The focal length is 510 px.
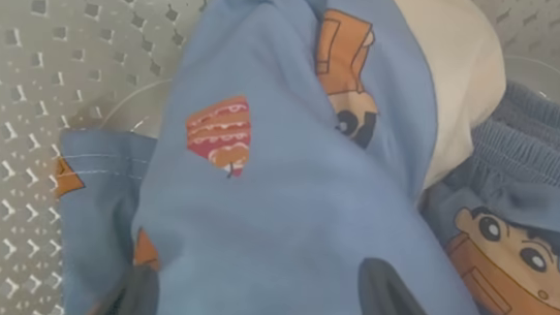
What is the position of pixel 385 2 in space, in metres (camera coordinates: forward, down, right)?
(0.156, -0.046, 0.032)

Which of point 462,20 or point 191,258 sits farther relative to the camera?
point 462,20

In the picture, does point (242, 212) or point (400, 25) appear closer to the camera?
point (242, 212)

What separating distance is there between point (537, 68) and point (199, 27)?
0.14 metres

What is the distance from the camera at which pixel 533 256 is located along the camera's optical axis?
149mm

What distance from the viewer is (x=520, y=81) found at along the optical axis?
0.21 metres

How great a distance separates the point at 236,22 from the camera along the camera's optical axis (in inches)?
5.83

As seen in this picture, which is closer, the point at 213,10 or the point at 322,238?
the point at 322,238

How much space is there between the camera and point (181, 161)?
0.13 metres

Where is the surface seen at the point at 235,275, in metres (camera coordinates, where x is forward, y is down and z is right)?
(0.115, 0.027, -0.010)

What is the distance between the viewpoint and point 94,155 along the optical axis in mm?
170

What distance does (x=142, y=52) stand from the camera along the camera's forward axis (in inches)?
6.79

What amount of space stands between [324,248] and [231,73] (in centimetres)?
5.1

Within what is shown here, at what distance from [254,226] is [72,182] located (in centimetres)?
8.0

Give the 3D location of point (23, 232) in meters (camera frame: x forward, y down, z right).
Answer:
(0.147, 0.022, -0.075)

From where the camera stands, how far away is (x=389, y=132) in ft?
0.48

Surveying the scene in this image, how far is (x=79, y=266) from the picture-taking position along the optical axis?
15.8cm

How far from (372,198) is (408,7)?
6.5cm

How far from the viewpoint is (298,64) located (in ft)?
0.46

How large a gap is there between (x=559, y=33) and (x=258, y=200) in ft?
0.49

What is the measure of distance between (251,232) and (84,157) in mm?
80
